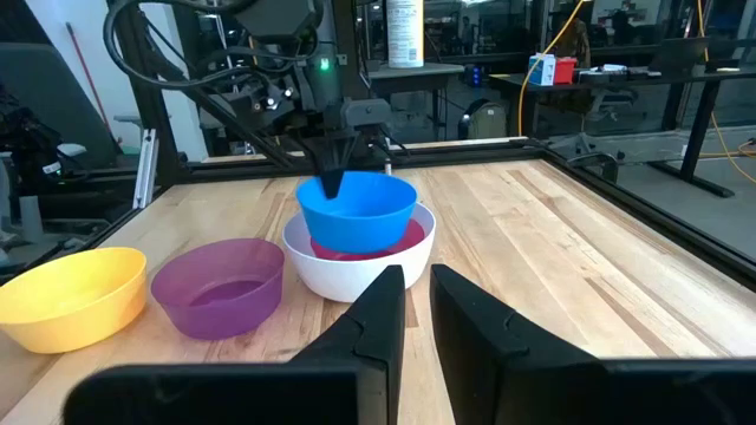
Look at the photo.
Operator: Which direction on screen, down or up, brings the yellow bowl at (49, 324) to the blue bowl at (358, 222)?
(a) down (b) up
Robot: (b)
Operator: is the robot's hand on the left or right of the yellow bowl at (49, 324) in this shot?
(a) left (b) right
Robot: (b)
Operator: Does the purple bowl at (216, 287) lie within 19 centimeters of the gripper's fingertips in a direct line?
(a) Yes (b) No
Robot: (b)
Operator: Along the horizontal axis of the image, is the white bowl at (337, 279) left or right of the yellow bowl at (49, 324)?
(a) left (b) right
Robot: (b)
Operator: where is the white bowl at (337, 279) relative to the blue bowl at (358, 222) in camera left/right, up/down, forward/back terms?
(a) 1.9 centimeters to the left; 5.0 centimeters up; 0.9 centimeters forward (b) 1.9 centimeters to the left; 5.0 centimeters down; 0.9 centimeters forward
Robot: (b)
